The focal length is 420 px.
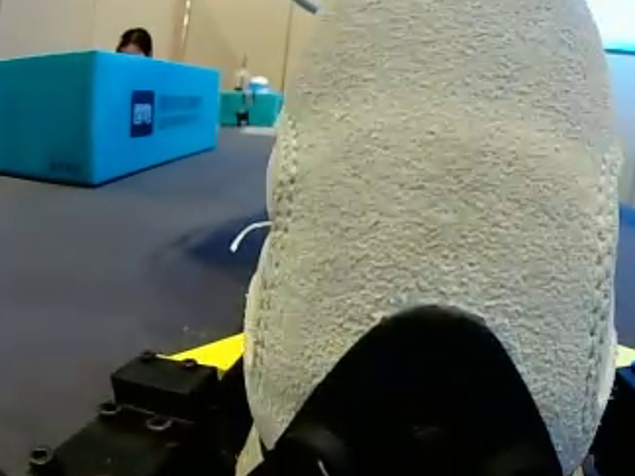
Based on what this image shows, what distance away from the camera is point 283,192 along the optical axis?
7.1 centimetres

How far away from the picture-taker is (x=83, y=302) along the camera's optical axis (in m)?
0.19

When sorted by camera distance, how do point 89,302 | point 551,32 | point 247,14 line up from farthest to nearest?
point 247,14 > point 89,302 > point 551,32

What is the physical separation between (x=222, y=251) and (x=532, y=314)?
234 mm

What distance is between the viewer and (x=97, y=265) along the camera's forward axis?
9.05 inches

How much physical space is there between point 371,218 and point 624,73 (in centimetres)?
217.9

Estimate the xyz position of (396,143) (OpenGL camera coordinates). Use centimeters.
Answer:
(1.2, 1.5, -6.3)

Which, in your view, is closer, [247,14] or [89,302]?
[89,302]

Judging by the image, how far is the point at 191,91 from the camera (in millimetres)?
594

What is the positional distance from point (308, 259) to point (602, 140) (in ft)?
0.18

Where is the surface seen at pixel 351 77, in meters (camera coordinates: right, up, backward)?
(0.005, 0.027, -0.066)

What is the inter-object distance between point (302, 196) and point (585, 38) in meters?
0.06

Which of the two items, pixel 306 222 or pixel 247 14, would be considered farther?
pixel 247 14

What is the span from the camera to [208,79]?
65.3 cm

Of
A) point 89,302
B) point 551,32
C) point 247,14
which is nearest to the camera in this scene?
point 551,32

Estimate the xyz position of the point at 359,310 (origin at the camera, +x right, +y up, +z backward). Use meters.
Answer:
(0.006, -0.011, -0.064)

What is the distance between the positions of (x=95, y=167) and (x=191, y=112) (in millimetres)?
251

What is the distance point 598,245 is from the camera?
0.186ft

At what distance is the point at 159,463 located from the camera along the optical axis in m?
0.06

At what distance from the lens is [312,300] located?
0.07 m

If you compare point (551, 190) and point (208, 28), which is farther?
point (208, 28)

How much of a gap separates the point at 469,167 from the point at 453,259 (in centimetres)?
1.4

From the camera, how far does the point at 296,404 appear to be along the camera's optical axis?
2.72 inches
